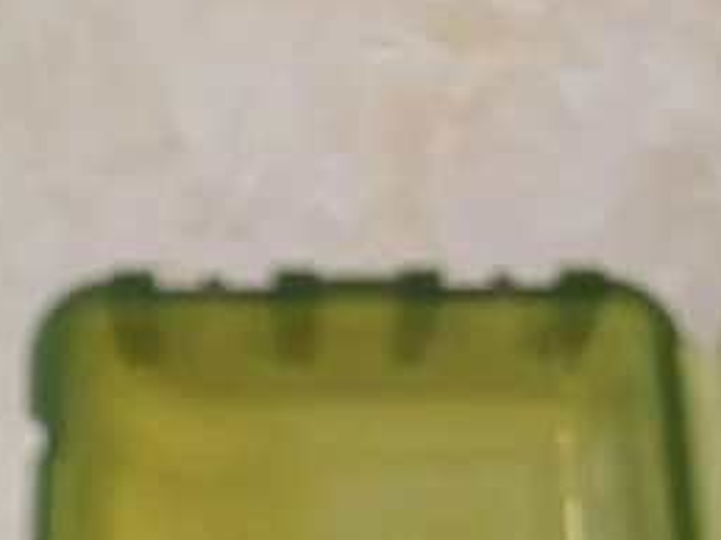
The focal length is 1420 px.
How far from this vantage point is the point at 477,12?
26.8 centimetres

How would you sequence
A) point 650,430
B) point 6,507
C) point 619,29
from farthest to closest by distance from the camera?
point 619,29 > point 6,507 > point 650,430

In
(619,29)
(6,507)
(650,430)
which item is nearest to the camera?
(650,430)

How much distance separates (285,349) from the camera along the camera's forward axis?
87mm

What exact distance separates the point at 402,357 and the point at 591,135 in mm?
169

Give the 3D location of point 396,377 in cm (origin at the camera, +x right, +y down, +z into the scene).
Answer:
(0.2, 0.7, 8.9)

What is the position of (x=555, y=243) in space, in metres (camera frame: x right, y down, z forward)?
(0.033, -0.005, 0.240)

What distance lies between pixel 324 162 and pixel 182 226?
0.092 feet

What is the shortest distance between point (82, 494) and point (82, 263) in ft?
0.578

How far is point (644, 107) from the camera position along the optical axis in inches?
9.89

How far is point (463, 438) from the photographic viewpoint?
89 millimetres

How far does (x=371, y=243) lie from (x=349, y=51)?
0.043 m

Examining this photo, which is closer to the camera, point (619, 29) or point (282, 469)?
point (282, 469)

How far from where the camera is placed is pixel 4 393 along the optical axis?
244mm

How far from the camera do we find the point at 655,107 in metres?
0.251

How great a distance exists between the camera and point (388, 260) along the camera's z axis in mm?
244

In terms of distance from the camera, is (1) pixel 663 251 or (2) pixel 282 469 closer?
(2) pixel 282 469

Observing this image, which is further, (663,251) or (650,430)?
(663,251)

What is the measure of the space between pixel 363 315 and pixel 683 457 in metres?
0.021

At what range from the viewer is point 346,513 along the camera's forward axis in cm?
8.6

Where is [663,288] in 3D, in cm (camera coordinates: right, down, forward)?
(5.0, 0.3, 23.2)

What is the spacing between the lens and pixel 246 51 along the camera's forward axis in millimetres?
273

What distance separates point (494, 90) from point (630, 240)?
0.040 metres
